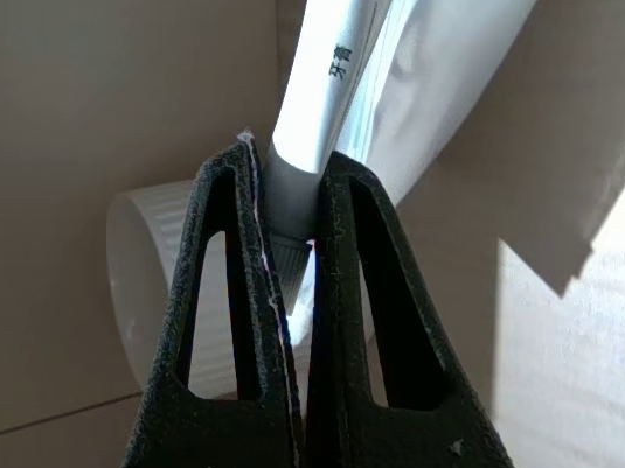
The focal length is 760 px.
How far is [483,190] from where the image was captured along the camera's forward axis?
0.277 meters

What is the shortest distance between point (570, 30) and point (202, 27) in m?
0.189

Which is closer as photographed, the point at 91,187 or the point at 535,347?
the point at 535,347

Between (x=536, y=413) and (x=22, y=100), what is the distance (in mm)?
248

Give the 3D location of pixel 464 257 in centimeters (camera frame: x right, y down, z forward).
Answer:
(5.5, 0.8, 29.2)

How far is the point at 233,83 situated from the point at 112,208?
0.306 ft

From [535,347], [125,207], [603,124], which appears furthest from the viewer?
[125,207]

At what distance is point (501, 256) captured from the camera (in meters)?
0.274

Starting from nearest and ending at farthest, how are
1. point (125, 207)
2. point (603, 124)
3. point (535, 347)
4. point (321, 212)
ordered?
point (321, 212) → point (603, 124) → point (535, 347) → point (125, 207)

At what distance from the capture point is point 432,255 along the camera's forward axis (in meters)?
0.306

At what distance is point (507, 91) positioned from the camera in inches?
10.23

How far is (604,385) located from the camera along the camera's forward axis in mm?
247

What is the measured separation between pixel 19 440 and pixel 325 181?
0.322 metres

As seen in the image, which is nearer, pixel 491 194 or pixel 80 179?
pixel 491 194

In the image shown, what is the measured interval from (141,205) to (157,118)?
2.97 inches

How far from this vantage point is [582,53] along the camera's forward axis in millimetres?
233

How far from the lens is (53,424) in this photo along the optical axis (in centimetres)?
38.4

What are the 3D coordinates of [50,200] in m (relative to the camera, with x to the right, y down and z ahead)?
(-0.125, -0.016, 0.351)

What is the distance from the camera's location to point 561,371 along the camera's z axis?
26.0 centimetres

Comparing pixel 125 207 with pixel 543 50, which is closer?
pixel 543 50

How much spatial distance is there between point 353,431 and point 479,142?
8.12 inches

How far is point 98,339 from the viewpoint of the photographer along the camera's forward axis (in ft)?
1.260

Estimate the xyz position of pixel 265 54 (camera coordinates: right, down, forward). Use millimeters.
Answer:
(-24, -93, 387)
